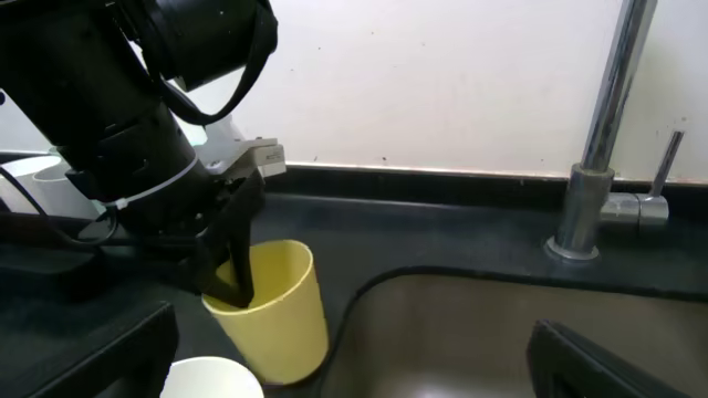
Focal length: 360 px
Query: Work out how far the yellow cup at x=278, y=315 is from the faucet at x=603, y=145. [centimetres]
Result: Looks like 34.3 cm.
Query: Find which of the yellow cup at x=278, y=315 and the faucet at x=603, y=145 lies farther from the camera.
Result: The faucet is deeper.
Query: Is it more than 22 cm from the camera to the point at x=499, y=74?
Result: Yes.
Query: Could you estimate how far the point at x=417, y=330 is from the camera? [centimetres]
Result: Looks like 37.3 cm.
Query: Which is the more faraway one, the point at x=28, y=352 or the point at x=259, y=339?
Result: It would be the point at x=28, y=352.
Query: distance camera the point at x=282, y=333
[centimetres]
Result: Its depth is about 23.4 cm.
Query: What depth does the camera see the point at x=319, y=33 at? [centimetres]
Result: Its depth is about 45.4 cm.
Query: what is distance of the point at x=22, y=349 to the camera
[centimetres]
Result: Estimated at 30.9 cm.
